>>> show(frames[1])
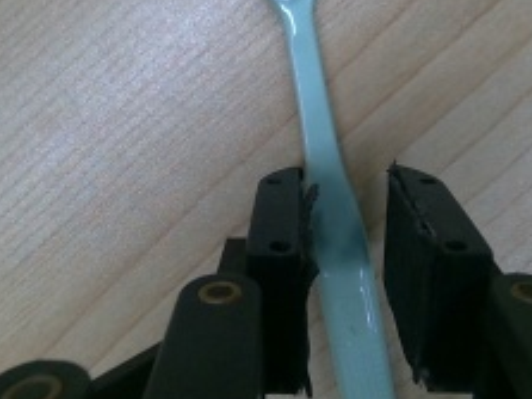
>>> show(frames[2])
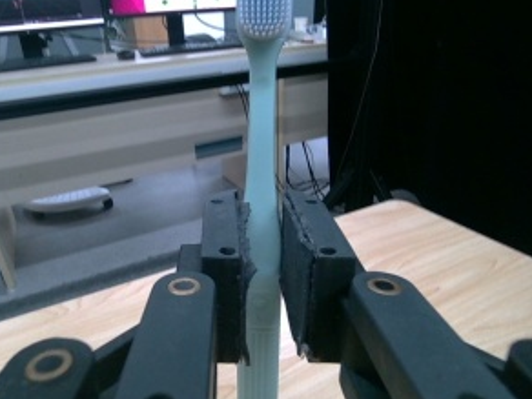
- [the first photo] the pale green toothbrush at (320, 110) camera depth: 10.8 cm
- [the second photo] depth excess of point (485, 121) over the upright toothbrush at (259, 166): 120.2 cm
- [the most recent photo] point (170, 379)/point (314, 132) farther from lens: point (314, 132)
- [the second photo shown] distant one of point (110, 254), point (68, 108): point (110, 254)
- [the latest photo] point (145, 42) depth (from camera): 175.6 cm
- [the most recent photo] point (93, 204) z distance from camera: 201.8 cm
